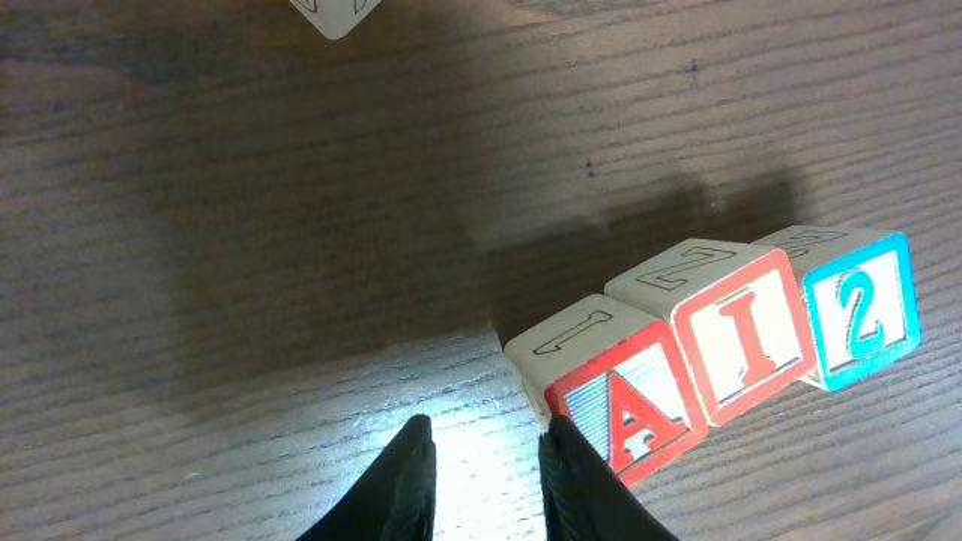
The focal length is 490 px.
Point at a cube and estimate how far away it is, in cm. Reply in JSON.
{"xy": [850, 262], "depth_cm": 10.7}
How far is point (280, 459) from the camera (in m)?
0.113
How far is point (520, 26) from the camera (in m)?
0.113
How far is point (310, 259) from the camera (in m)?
0.109
